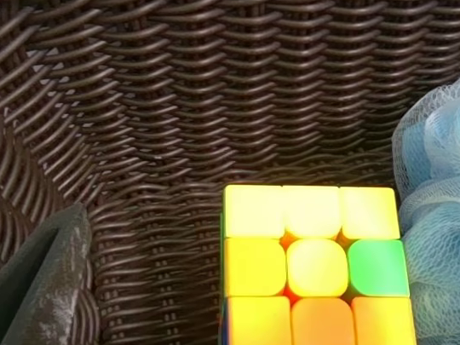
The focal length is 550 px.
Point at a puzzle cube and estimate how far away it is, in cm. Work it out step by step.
Pixel: (316, 313)
Endpoints: (221, 285), (407, 285)
Size in the image = 407 - 221 = 186 px
Physical size ≈ 5.6 cm
Distance = focal length · physical size / size in the image = 550 · 5.6 / 186 = 16.6 cm
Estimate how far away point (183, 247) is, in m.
0.235
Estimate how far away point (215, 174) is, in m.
0.249
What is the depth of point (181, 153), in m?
0.238
